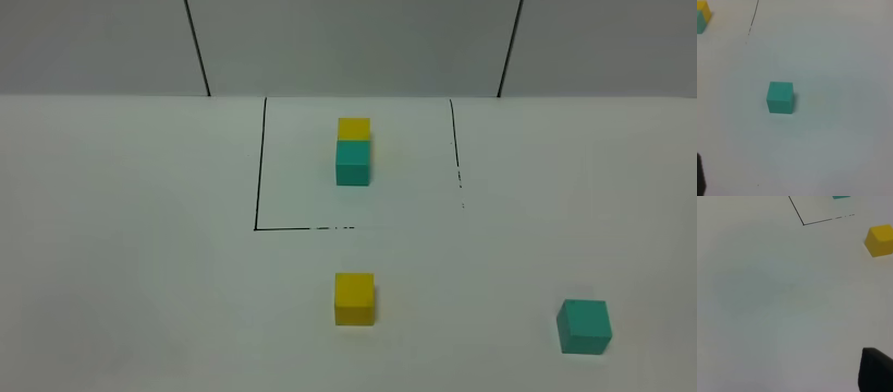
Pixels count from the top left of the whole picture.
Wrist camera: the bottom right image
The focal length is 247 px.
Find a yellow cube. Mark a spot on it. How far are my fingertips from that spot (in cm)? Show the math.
Where the fingertips would meet: pixel (778, 355), depth ≈ 12.4 cm
Yellow cube: pixel (882, 240), depth ≈ 43.9 cm
Forward = object depth − fingertip depth = 43.9 − 12.4 = 31.5 cm
Right of the fingertips ≈ 19.0 cm
Down from the fingertips ≈ -12.6 cm
Distance = √(forward² + right² + down²) = √(31.5² + 19.0² + (-12.6)²) = 38.9 cm
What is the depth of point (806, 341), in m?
0.35
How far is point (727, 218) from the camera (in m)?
0.55
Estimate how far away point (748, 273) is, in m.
0.44
